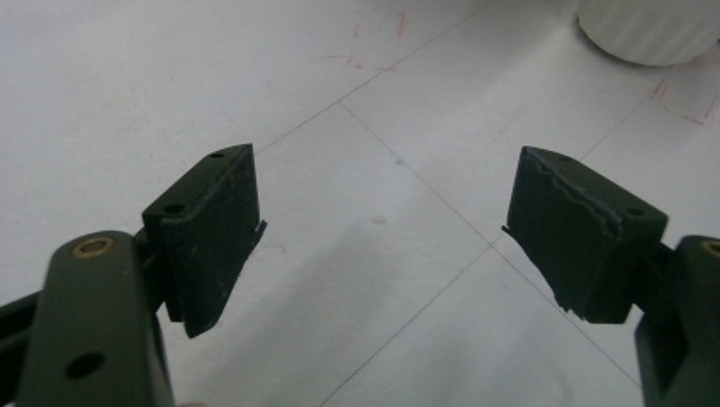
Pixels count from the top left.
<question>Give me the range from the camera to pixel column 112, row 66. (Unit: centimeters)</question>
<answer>17.8</answer>
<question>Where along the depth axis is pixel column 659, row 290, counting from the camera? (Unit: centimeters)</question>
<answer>6.8</answer>
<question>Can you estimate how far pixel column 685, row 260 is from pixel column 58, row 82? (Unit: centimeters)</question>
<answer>23.8</answer>
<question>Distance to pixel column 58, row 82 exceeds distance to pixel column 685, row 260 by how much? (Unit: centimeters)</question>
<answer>10.7</answer>
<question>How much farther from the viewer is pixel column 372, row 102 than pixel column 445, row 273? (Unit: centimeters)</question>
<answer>3.5</answer>
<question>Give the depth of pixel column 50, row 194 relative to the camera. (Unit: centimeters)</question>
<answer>14.6</answer>
